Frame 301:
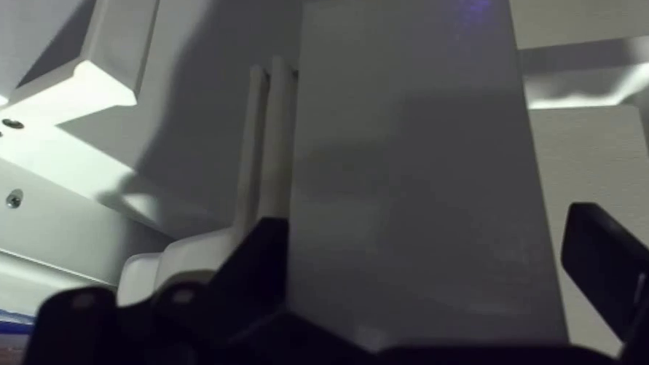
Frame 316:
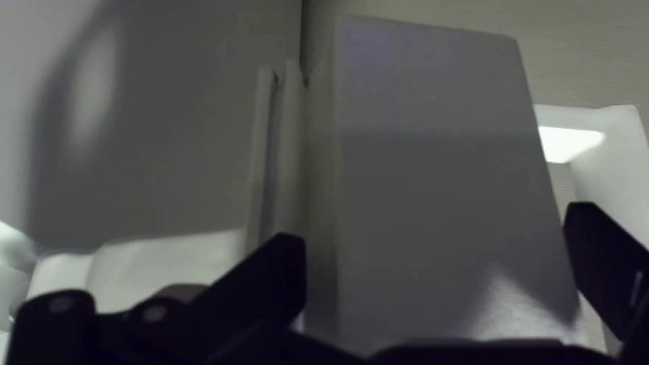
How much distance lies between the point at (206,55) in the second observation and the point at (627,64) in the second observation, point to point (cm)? 75.4
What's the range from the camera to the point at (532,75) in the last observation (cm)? 102.3
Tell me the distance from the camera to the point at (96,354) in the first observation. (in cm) 9.1
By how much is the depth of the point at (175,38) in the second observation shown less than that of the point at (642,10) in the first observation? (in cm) 29.8
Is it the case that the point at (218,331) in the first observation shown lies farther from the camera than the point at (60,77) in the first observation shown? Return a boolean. False
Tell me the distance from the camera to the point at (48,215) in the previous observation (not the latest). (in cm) 36.0
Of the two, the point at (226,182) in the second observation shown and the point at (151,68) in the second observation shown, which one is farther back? point at (226,182) in the second observation shown
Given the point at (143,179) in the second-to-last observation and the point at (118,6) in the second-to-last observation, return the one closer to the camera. point at (118,6) in the second-to-last observation
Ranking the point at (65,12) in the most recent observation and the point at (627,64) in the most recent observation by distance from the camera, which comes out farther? point at (627,64) in the most recent observation
